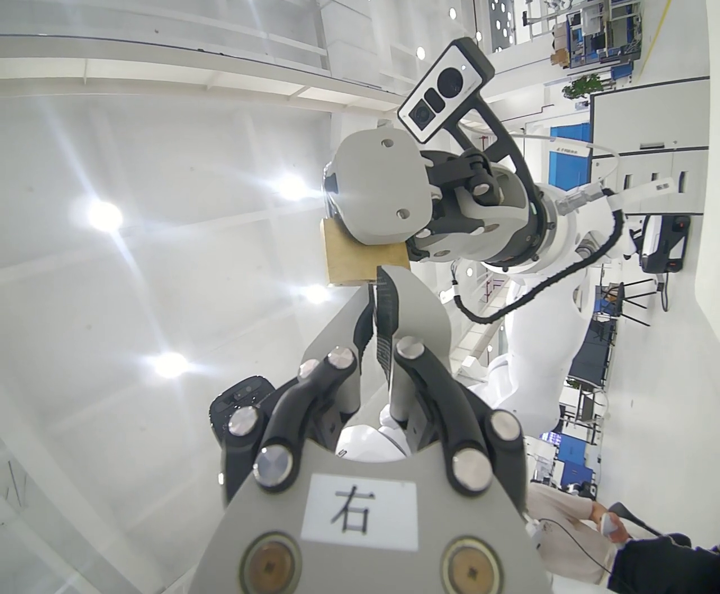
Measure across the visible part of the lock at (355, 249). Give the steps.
Actual span ≈ 4.3 cm
Opposite edges: (325, 254), (404, 243)
Span in the image = √((404 - 325)² + (254 - 243)²) = 80 px
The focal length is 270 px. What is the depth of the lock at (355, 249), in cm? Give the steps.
Distance from the camera = focal length · actual span / span in the image = 270 · 4.3 / 80 = 14.5 cm
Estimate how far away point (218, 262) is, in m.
2.706
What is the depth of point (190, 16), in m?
2.180
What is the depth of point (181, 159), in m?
2.391
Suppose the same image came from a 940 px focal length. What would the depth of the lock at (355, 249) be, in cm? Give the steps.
Distance from the camera = focal length · actual span / span in the image = 940 · 4.3 / 80 = 50.5 cm
